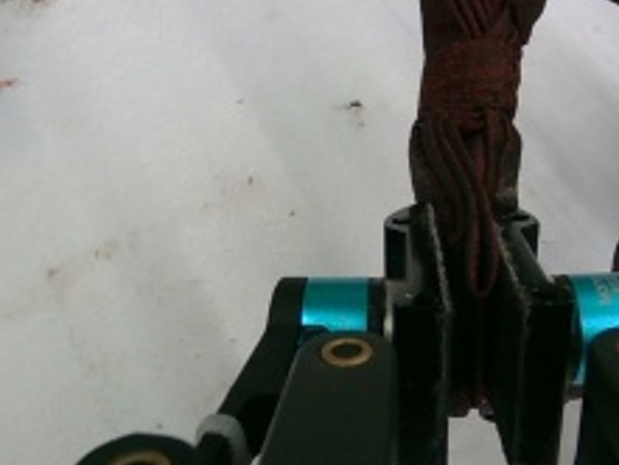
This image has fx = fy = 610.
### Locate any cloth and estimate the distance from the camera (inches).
(469, 107), 3.7 in

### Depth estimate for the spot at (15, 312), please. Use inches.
8.0

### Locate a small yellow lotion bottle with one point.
small yellow lotion bottle not found

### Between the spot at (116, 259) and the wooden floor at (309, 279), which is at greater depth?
not in the image

